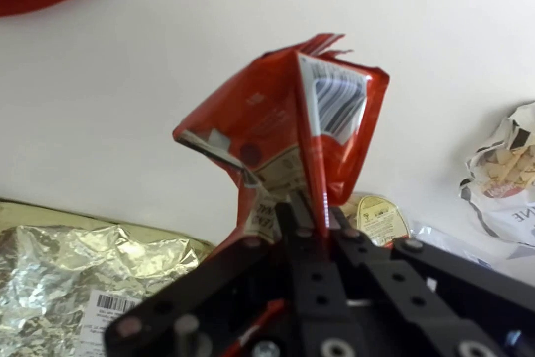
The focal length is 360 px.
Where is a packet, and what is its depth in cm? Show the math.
Pixel: (286, 129)
Edges: (261, 55), (326, 223)
Size in pixels = √((326 - 261)² + (223 - 55)²) = 180 px
Real size ≈ 6.8 cm
Distance from the camera = focal length × real size / size in pixels = 360 × 6.8 / 180 = 13.6 cm
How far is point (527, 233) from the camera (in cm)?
45.7
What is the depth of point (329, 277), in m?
0.10
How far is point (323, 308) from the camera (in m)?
0.09
